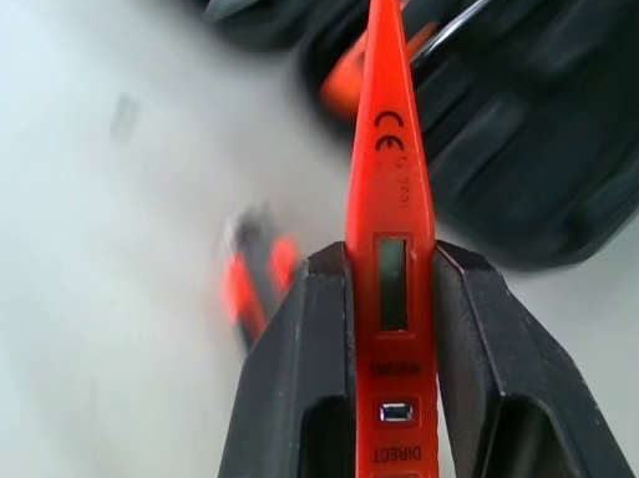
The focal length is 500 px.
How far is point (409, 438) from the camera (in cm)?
9.0
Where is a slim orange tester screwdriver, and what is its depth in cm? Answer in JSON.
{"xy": [389, 219], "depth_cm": 8.9}
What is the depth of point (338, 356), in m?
0.062
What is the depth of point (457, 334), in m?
0.073
